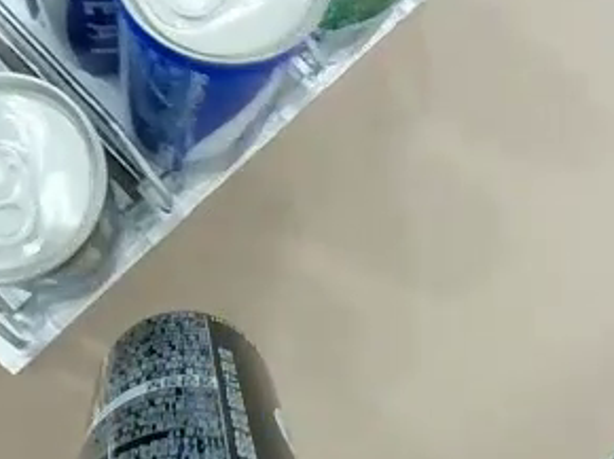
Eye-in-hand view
### Can you estimate how far the point at (210,92) is from the point at (289,106)? Give it in m.
0.122

### Find out if the point at (456,343) is farther than 0.1 m from the camera
Yes.

### Where along the depth axis is the black Pepsi can near (176,443), counting from the camera? Give it in m.
0.127

### what is distance between the black Pepsi can near (176,443) and the point at (140,53)
Give it in m.
0.104

### What's the spatial distance between the point at (3,455) and the point at (392,199)? Give it in m.
0.195

### Using depth, how far is the point at (380,316) from the point at (456,343)? Give it in m.
0.037

### So which is further, the point at (380,316) or the point at (140,53)?
point at (380,316)

